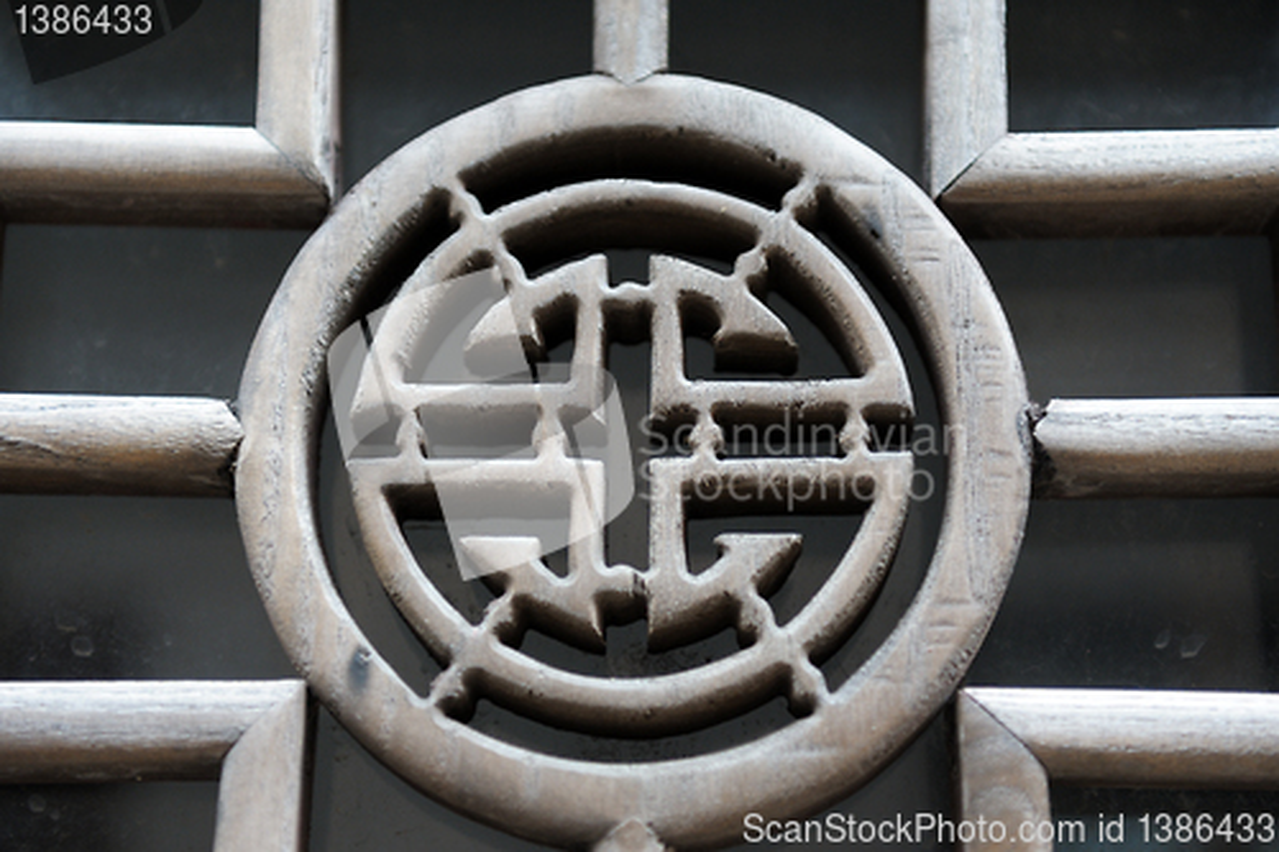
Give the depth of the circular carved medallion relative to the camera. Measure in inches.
17.0 inches.
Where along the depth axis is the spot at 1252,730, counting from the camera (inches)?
15.9 inches.
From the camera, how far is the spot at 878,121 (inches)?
18.3 inches.
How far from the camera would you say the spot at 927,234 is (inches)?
17.1 inches.
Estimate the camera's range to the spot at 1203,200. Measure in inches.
17.4 inches.
